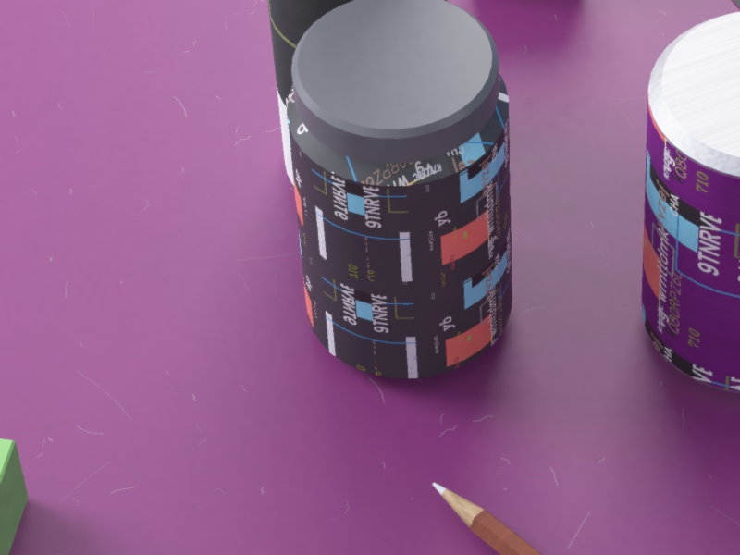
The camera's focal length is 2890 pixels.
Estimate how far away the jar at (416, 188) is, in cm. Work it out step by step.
Real span ≈ 6.8 cm
Edges: (295, 191), (509, 186)
Apparent span = √((509 − 295)² + (191 − 186)²) = 214 px
Distance from the camera = focal length × real span ÷ apparent span = 2890 × 6.8 ÷ 214 = 91.8 cm
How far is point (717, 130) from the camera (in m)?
0.877
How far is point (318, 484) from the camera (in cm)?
93.4
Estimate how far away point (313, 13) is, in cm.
94.2
